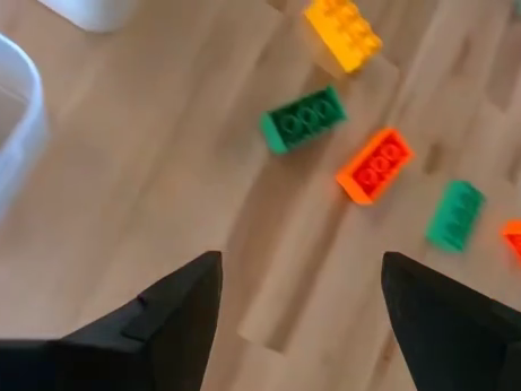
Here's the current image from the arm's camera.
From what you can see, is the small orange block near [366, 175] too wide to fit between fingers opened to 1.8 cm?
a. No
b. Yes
b.
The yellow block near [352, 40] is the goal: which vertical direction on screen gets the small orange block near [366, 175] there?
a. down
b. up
b.
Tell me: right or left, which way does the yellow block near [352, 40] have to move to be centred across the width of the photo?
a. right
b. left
b.
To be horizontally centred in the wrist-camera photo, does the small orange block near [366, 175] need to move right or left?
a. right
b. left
b.
